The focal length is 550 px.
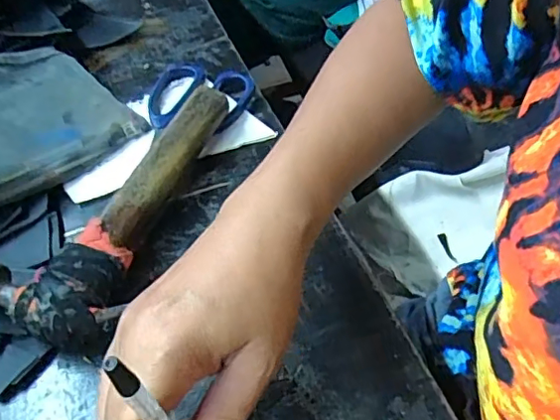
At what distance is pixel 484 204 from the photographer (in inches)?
25.01

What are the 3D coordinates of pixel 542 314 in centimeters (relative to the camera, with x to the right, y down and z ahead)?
(9.9, 3.9, 20.7)

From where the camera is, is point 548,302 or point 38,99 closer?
point 548,302

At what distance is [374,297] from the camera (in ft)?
1.144

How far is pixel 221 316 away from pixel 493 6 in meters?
0.196

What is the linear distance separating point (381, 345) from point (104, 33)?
424 mm

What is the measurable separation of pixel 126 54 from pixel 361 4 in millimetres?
509

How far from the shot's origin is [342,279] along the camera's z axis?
0.360m

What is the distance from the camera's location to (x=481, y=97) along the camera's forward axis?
0.337 metres

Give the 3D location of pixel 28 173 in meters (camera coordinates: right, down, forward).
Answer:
(-0.185, -0.027, 0.410)

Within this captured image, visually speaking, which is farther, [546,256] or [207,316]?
[207,316]

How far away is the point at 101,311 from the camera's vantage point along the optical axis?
33.2 cm

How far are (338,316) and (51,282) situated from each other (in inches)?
6.87

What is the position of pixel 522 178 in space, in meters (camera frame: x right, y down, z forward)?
(0.098, -0.013, 0.222)

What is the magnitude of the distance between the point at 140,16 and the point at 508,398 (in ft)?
1.671

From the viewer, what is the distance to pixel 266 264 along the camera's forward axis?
0.248 meters

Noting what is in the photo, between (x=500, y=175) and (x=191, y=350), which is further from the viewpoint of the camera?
(x=500, y=175)

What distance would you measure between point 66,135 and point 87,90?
0.050 m

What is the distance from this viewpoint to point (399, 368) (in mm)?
318

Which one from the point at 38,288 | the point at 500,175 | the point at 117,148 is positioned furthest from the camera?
the point at 500,175

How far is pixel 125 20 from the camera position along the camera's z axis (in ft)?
1.903

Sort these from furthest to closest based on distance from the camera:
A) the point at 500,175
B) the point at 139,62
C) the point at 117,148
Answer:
1. the point at 500,175
2. the point at 139,62
3. the point at 117,148

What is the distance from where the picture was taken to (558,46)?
0.242 meters
